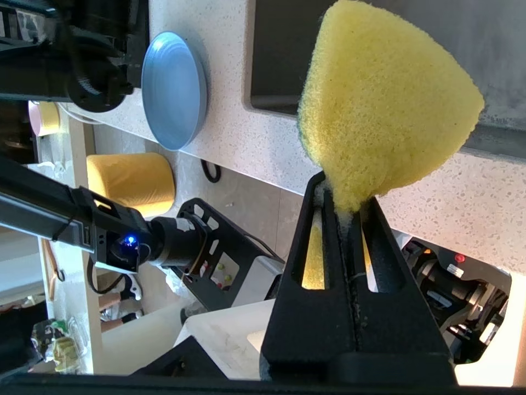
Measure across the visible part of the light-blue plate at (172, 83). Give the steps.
Real size ~ 19.4 cm
Opposite edges: (168, 31), (179, 148)
Size in the image = sqrt((179 - 168)**2 + (148 - 31)**2) = 118 px
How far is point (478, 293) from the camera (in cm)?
102.3
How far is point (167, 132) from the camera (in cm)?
65.5
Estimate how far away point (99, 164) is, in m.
2.114
